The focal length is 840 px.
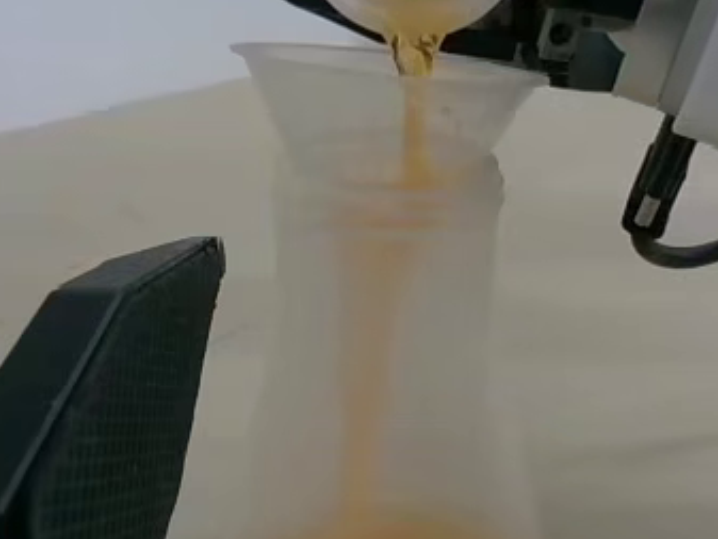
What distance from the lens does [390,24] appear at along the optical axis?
0.190m

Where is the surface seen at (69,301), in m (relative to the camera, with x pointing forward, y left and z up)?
(0.077, 0.025, -0.003)

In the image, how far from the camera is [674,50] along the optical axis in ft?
0.593

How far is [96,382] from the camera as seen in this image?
6.9 cm

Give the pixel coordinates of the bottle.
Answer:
[384,410]

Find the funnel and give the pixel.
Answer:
(384,99)

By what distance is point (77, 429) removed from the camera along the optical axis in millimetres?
66

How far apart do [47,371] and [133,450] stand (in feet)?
0.039

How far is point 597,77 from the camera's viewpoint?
191 mm

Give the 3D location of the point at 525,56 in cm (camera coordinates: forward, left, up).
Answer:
(20.6, -4.2, 5.4)

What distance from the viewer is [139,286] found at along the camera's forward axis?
79mm

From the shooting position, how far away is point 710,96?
168mm

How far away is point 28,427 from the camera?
0.209 feet
